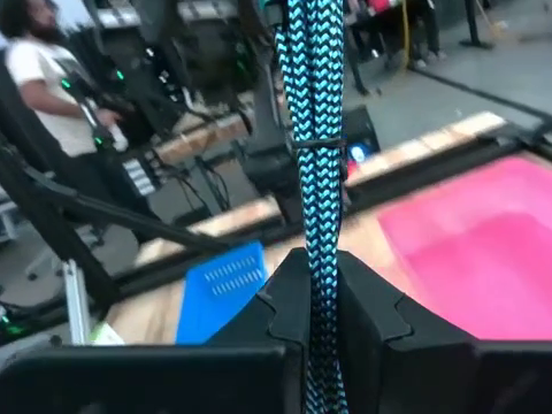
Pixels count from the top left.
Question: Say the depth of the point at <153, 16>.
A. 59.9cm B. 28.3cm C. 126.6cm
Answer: B

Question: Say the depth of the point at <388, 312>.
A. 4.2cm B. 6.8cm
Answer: B

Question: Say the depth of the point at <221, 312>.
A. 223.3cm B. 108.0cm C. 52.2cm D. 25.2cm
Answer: C

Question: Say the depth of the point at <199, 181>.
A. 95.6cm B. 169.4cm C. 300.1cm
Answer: B

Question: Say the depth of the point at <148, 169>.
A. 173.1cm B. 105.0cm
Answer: A

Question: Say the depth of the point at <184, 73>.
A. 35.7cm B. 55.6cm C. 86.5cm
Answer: A

